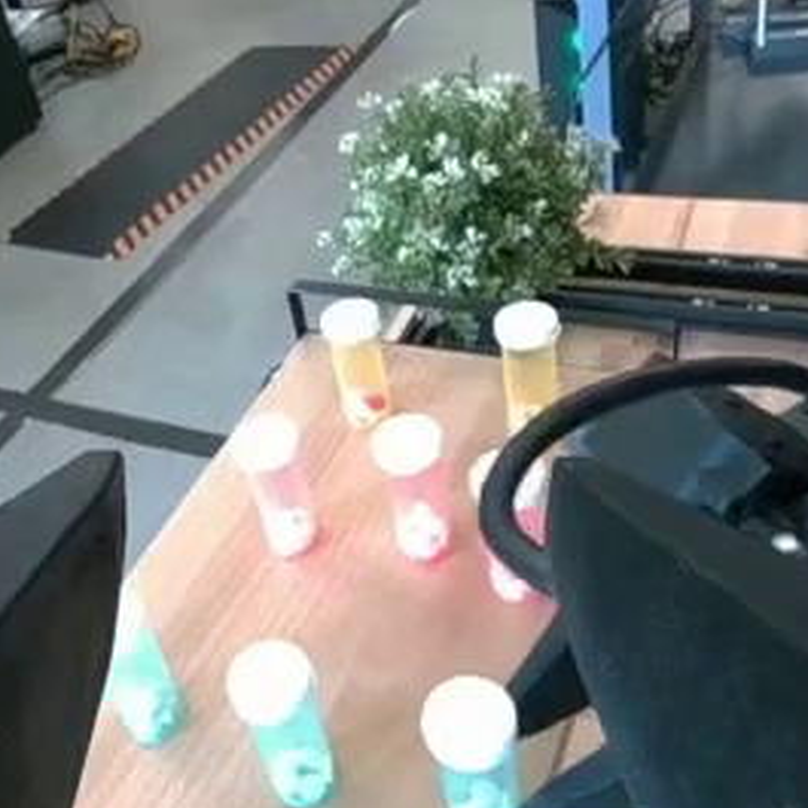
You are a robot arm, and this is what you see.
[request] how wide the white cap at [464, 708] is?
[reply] I'd estimate 27 mm.
